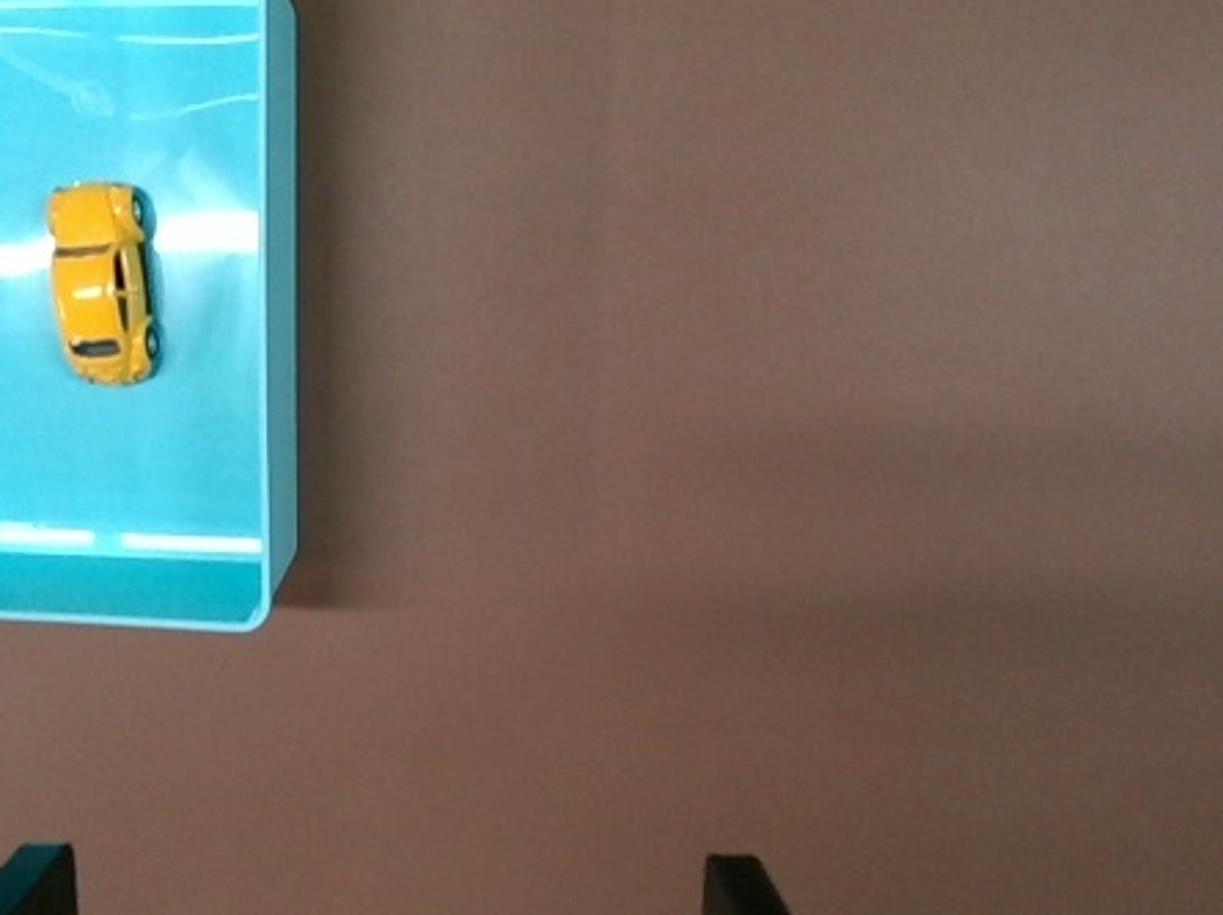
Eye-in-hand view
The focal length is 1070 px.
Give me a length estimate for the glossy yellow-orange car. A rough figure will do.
10 centimeters.

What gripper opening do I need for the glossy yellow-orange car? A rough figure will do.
5 centimeters.

